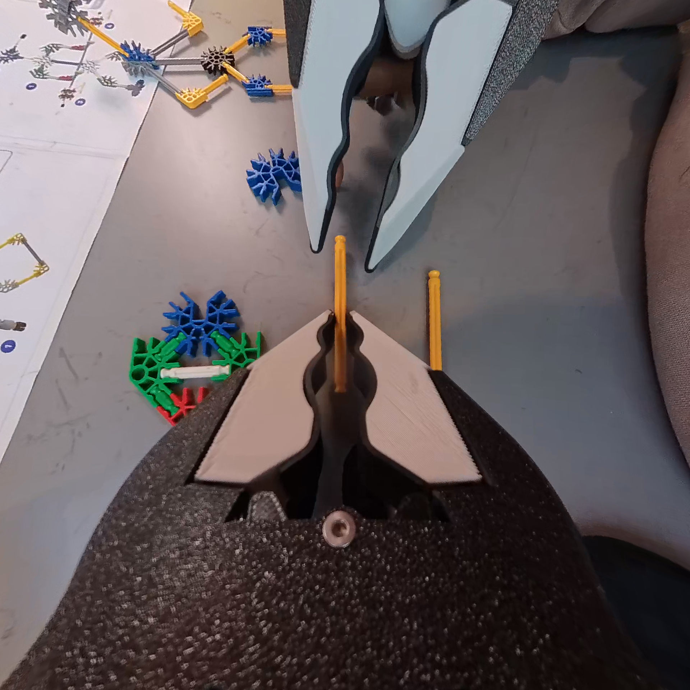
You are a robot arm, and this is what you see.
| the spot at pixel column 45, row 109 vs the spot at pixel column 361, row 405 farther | spot at pixel column 45, row 109 |
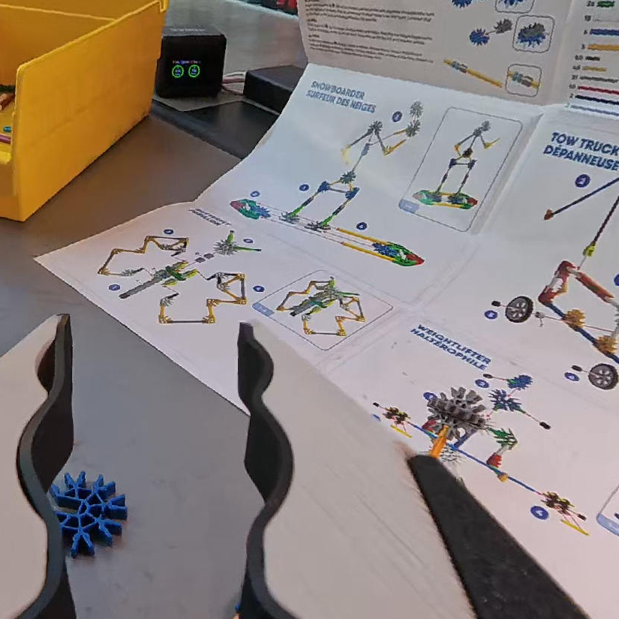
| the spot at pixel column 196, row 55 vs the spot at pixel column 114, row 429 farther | spot at pixel column 196, row 55 |
